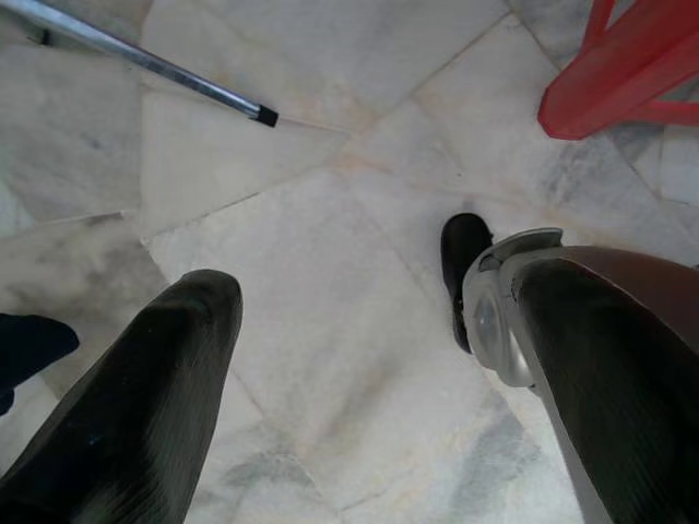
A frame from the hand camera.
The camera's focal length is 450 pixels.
the metal rod seen at (143, 60) → pixel (92, 86) length:
0.248 metres
depth reading for pixel (357, 302):
0.639 metres
distance from pixel (362, 424) to pixel (390, 35):
0.552 metres
the metal rod seen at (143, 60) range from camera:
0.489 metres
pixel (362, 424) depth from viewpoint:
0.653 metres
